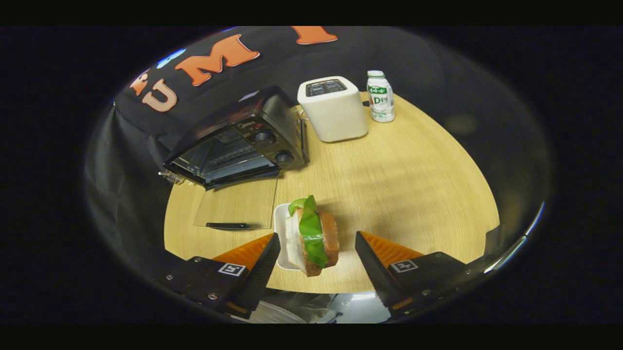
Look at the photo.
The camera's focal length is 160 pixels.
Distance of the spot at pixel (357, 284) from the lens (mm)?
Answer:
I'd say 205 mm.
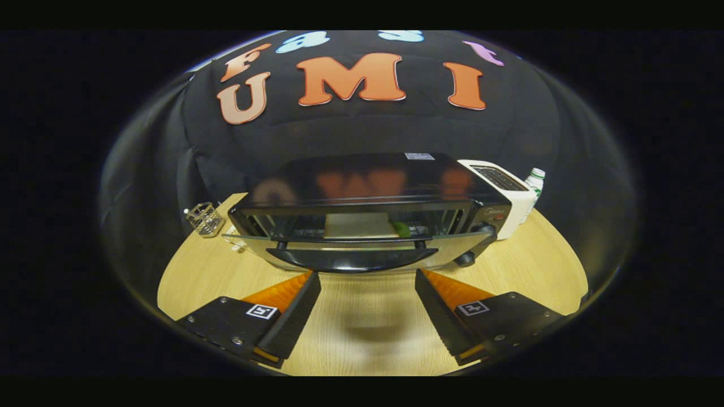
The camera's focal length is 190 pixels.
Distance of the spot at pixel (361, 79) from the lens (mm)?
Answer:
I'd say 452 mm.
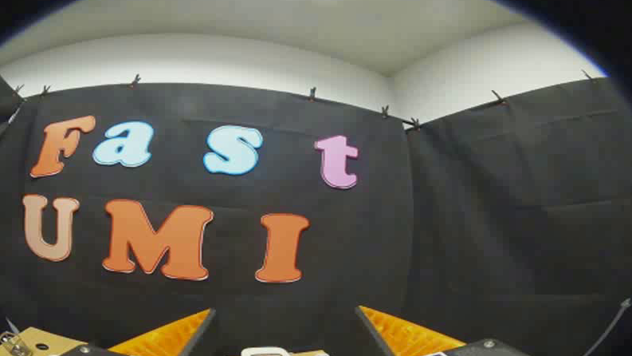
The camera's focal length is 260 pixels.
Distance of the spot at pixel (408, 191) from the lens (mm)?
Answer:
I'd say 1049 mm.
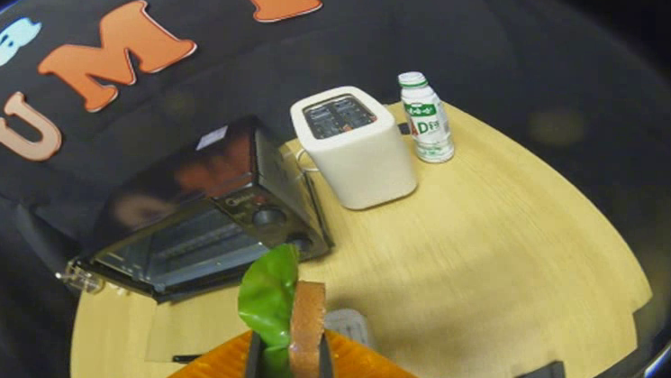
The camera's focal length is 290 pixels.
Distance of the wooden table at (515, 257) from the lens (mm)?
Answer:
I'd say 299 mm.
